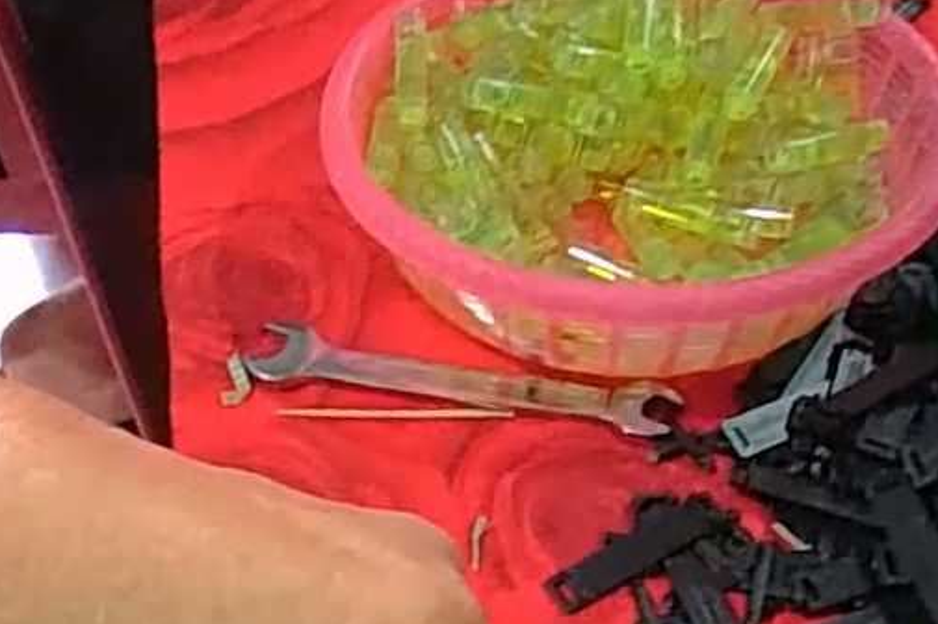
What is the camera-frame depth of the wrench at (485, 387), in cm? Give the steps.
Opposite edges: (240, 357), (667, 417)
True size across the view: about 11.9 cm
Size in the image = sqrt((667 - 240)^2 + (417 - 357)^2) = 431 px
Focal length: about 1180 px
Depth = focal length * true size / size in the image = 1180 * 11.9 / 431 = 32.6 cm
